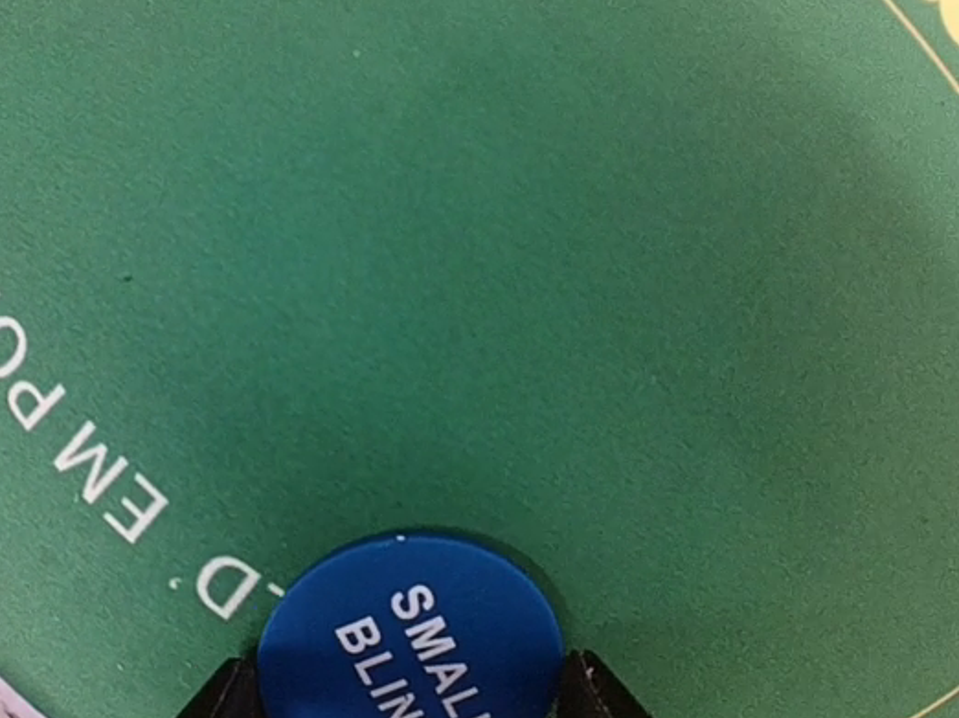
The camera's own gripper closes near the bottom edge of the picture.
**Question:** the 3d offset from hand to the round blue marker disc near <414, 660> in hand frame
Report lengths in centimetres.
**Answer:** Move 0 cm right, 1 cm up and 0 cm back.

